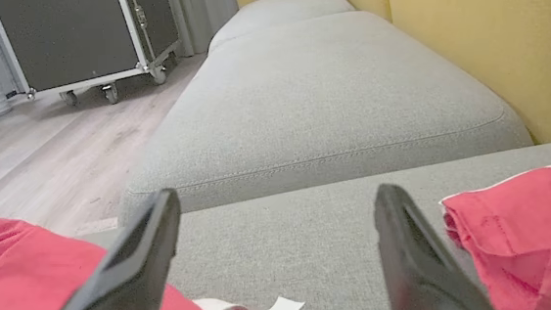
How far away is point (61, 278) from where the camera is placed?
255mm

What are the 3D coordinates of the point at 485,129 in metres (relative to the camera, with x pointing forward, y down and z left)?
(0.602, -0.032, -0.261)

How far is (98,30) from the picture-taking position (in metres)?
2.563

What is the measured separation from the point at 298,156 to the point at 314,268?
12.06 inches

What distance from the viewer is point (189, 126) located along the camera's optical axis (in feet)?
2.505

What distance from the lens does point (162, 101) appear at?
251.1 centimetres

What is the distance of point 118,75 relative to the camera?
265.7 centimetres

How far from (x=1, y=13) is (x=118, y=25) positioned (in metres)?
0.623

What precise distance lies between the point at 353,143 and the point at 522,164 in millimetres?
224

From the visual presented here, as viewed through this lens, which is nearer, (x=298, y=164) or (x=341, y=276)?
(x=341, y=276)

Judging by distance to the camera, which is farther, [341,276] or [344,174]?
[344,174]

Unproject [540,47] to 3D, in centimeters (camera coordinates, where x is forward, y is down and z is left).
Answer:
(59.4, -13.2, -32.5)

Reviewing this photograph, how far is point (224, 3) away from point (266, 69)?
2.817 meters

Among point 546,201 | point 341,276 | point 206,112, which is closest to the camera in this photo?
point 546,201

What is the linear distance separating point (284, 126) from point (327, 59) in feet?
0.998

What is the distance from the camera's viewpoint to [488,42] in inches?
29.41

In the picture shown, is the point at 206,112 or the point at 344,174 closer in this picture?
the point at 344,174

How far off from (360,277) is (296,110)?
0.424 meters

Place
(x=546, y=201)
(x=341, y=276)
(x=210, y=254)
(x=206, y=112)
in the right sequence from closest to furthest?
(x=546, y=201), (x=341, y=276), (x=210, y=254), (x=206, y=112)

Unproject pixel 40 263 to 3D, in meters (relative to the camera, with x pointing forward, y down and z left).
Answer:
(0.266, 0.061, 0.131)

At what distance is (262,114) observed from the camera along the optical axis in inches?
28.08

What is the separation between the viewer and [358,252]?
32.3cm

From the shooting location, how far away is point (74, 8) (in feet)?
8.250
